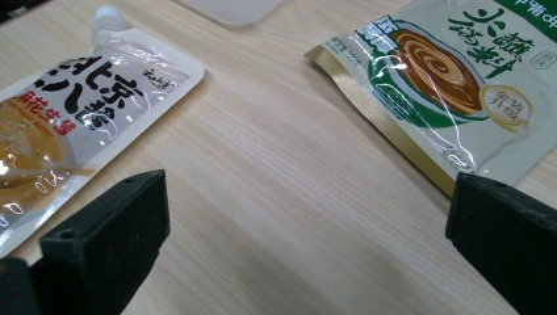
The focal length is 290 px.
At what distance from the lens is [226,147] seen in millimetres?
150

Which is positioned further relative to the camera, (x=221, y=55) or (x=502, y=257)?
(x=221, y=55)

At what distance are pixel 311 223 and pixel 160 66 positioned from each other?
0.416 ft

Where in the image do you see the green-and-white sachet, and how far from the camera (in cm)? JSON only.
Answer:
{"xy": [452, 85], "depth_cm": 14.7}

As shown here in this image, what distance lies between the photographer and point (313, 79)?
6.74 inches

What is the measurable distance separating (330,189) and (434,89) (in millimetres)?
75

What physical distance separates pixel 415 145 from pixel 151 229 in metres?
0.120

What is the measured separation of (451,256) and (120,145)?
0.538ft

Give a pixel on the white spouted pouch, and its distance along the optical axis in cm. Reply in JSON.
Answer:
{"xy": [71, 125], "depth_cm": 14.4}

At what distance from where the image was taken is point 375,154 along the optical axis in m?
0.144

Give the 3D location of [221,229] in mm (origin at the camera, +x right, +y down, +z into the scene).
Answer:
(-26, 32, 129)

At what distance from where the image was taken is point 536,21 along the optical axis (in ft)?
0.578

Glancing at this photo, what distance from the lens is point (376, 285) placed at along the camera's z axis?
0.114 m

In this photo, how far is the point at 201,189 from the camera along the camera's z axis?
13.9 cm

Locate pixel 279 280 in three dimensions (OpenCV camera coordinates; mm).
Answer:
(0, 50, 117)

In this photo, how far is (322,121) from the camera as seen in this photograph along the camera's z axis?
0.510ft

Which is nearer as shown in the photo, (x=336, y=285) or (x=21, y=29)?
(x=336, y=285)

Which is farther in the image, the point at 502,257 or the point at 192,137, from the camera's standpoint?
the point at 192,137

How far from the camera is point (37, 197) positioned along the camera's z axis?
0.131 metres
